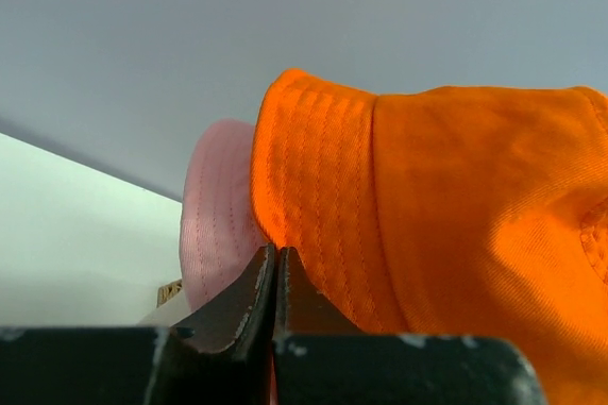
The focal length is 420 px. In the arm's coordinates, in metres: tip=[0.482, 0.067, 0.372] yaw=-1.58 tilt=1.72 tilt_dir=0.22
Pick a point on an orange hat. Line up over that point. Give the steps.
Orange hat: at (442, 211)
Spot straight below the gripper: (281, 252)
Offset right in the picture ≈ 0.011 m
Offset up in the picture ≈ -0.002 m
Picture right, in the arm's axes = (cos(yaw), sin(yaw)) = (cos(-1.58), sin(-1.58)) = (-0.009, -1.000)
Picture up, in the arm's axes = (-sin(yaw), cos(yaw)) = (1.000, -0.009)
Move = offset right × picture right + offset up × picture up = 0.011 × (-0.009, -1.000) + (-0.002) × (1.000, -0.009) = (-0.002, -0.011) m
Target = tip + move = (0.482, 0.067) + (-0.002, -0.011) = (0.480, 0.056) m
Length of the move = √((-0.002)² + (-0.011)²) = 0.011 m
Already lined up (within 0.02 m)? 0.011 < 0.02, so yes
